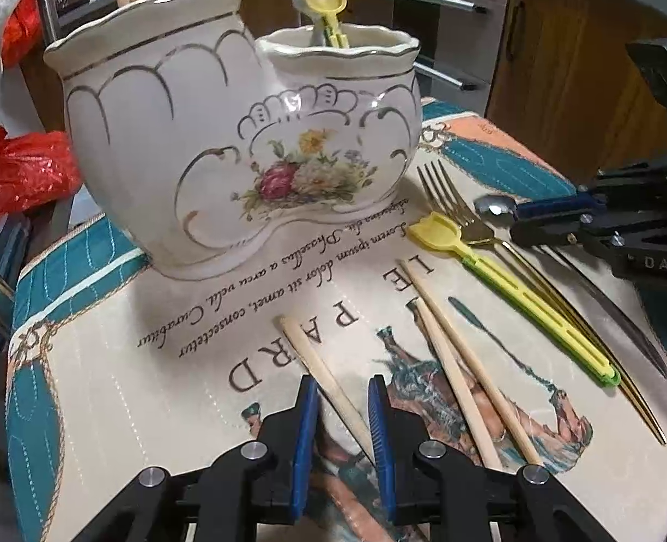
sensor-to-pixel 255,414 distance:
0.120 m
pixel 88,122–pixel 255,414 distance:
0.128 m
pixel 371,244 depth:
0.177 m
